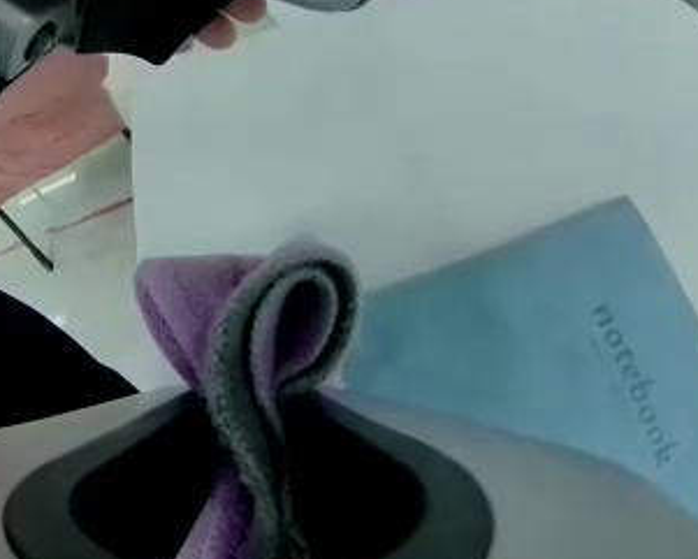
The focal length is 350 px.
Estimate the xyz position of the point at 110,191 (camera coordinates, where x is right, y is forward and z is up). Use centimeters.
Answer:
(-83.5, 101.6, 29.6)

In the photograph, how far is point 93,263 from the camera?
91.6 centimetres

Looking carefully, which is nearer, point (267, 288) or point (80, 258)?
point (267, 288)

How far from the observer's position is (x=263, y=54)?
0.760 feet

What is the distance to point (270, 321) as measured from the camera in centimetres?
9.5

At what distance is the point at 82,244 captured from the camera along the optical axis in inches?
36.87

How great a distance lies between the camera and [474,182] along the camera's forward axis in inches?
7.16

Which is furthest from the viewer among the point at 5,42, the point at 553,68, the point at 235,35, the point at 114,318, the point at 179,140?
the point at 114,318

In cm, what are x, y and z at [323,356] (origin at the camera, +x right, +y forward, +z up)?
(-0.7, 10.3, -2.2)

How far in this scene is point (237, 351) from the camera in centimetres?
9.3

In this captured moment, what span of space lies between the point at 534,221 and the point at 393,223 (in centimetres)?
7.0

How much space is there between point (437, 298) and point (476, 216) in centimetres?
5.0

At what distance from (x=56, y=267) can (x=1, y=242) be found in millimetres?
383

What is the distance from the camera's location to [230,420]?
9.1cm

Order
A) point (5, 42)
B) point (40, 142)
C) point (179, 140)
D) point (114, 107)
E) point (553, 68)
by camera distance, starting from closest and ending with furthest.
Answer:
point (5, 42) < point (179, 140) < point (553, 68) < point (40, 142) < point (114, 107)

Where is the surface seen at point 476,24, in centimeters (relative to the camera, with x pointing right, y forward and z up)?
(11.6, 24.5, 19.9)

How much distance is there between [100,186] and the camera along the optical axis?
3.365 ft

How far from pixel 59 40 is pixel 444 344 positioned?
20.4cm

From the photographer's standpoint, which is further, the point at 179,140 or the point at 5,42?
the point at 179,140

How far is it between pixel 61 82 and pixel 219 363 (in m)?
0.881

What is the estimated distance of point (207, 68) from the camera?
0.226 m

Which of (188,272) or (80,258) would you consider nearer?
(188,272)

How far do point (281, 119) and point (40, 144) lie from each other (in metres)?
0.835
